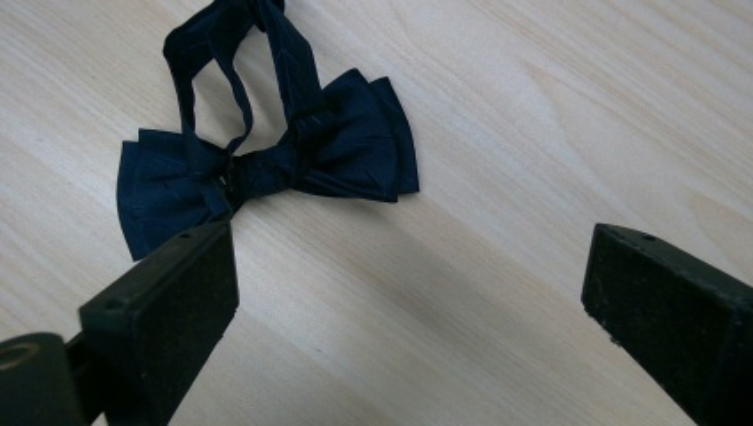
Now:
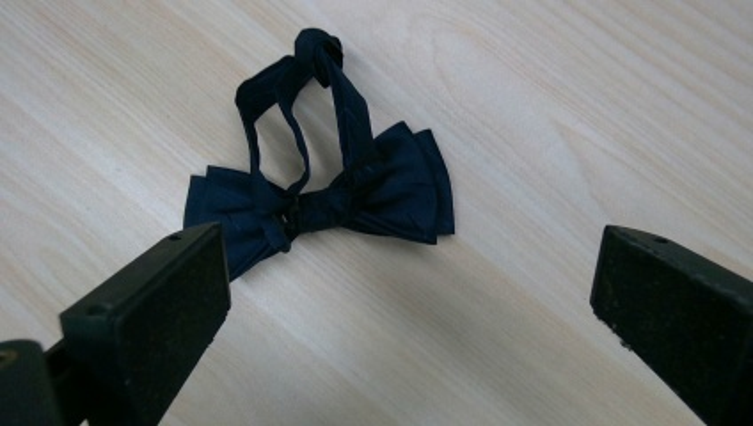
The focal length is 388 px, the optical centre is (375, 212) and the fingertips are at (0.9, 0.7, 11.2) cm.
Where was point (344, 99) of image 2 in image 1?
[281, 39]
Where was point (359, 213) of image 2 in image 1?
[309, 171]
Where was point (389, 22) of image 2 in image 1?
out of view
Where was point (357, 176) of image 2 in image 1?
[302, 128]
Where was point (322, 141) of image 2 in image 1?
[268, 96]
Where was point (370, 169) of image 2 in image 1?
[318, 121]
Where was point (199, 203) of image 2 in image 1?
[133, 171]
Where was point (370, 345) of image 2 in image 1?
[335, 319]
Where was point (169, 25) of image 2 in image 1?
out of view
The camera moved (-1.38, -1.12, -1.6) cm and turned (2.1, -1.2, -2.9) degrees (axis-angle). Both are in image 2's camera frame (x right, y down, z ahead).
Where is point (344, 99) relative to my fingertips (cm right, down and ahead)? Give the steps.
In image 1: (281, 39)
Lens distortion: small
Without the rotation = (281, 39) rotated by (-2.1, 1.2, 2.9) degrees = (299, 52)
Parallax in y = 52 - 99 = -47 px
Pixels from centre = 52 - 212 = -160 px
Depth = (focal length · move down - pixels from centre · move ahead) / parallax = (388 · (-1.12) - (-160) · (-1.6)) / (-47) = (-434.56 - 256) / (-47) = -690.56 / (-47) = 14.7 cm
Right of the camera = (x - centre x) · depth / focal length = (344 - 375) · 14.7 / 388 = -1.2 cm
Down from the camera = (y - centre y) · depth / focal length = (99 - 212) · 14.7 / 388 = -4.3 cm
From the fingertips = (right, down, depth) - fingertips = (-1.2, -4.3, 14.7) - (0.9, 0.7, 11.2) = (-2.1, -5.0, 3.5) cm
Between the fingers? no
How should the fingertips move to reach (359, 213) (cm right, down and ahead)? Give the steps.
In image 1: (309, 171)
Lens distortion: small
Without the rotation = (309, 171) rotated by (-2.1, 1.2, 2.9) degrees = (319, 182)
Parallax in x = 319 - 359 = -40 px
Pixels from centre = 319 - 375 = -56 px
Depth = (focal length · move right - pixels from centre · move ahead) / parallax = (388 · (-1.38) - (-56) · (-1.6)) / (-40) = (-535.44 - 89.6) / (-40) = -625.04 / (-40) = 15.6 cm
Right of the camera = (x - centre x) · depth / focal length = (359 - 375) · 15.6 / 388 = -0.6 cm
Down from the camera = (y - centre y) · depth / focal length = (213 - 212) · 15.6 / 388 = 0.0 cm
From the fingertips = (right, down, depth) - fingertips = (-0.6, 0.0, 15.6) - (0.9, 0.7, 11.2) = (-1.5, -0.7, 4.4) cm
Between the fingers? no
